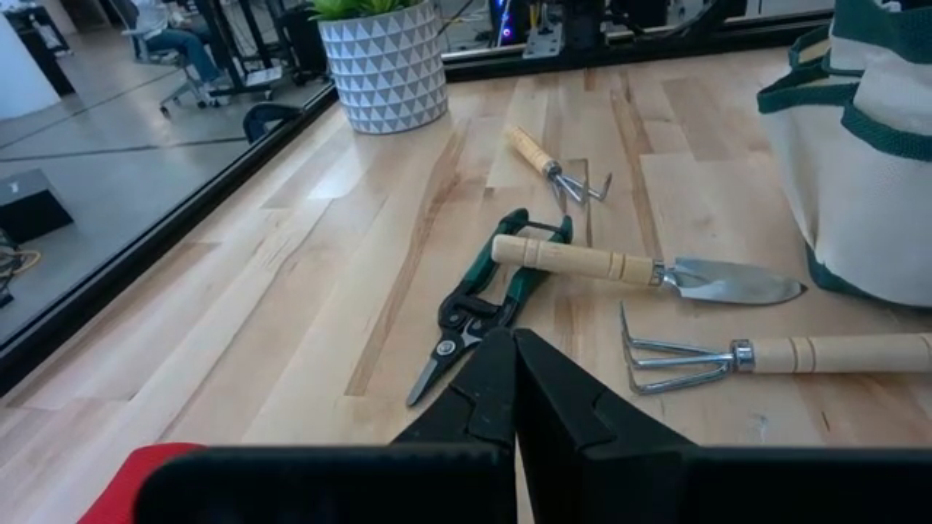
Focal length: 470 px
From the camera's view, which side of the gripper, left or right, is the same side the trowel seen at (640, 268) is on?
Right

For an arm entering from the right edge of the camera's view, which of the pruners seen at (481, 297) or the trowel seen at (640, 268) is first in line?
The trowel

